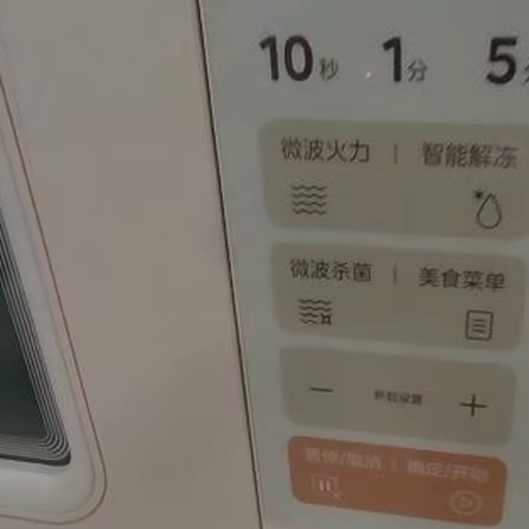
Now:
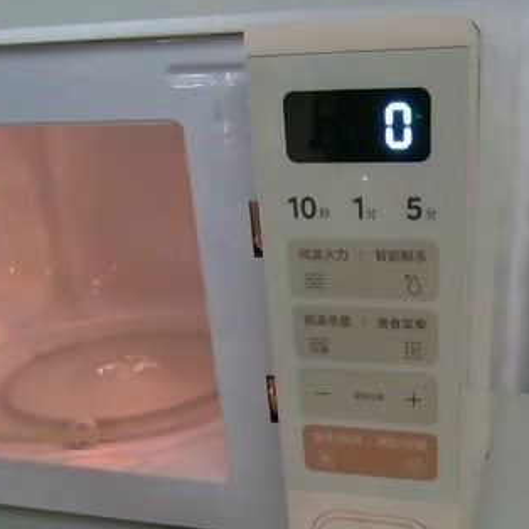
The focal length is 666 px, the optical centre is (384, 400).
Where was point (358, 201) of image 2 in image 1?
[392, 45]
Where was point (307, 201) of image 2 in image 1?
[296, 45]
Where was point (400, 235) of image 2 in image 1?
[470, 115]
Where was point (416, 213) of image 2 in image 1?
[506, 70]
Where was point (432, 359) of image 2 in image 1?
[510, 341]
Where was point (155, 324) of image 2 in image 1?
hidden
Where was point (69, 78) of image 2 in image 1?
out of view
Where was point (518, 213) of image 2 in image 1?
out of view
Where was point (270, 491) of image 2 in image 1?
[239, 526]
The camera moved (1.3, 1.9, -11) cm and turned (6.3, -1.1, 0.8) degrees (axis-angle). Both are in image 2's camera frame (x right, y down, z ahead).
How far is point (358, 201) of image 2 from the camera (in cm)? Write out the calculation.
In image 1: (392, 45)
Lens distortion: small
Corrected for the turn = (392, 45) rotated by (-6.3, 1.1, -0.8) degrees = (400, 134)
Shift in y = 134 - 201 = -67 px
Pixels from centre = 134 - 400 = -266 px
Depth = (focal length * move down - pixels from centre * move ahead) / shift = (666 * 1.9 - (-266) * (-11)) / (-67) = (1265.4 - 2926) / (-67) = -1660.6 / (-67) = 24.8 cm
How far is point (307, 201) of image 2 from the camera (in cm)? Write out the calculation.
In image 1: (296, 45)
Lens distortion: small
Corrected for the turn = (296, 45) rotated by (-6.3, 1.1, -0.8) degrees = (309, 136)
Shift in y = 136 - 201 = -65 px
Pixels from centre = 136 - 400 = -264 px
Depth = (focal length * move down - pixels from centre * move ahead) / shift = (666 * 1.9 - (-264) * (-11)) / (-65) = (1265.4 - 2904) / (-65) = -1638.6 / (-65) = 25.2 cm
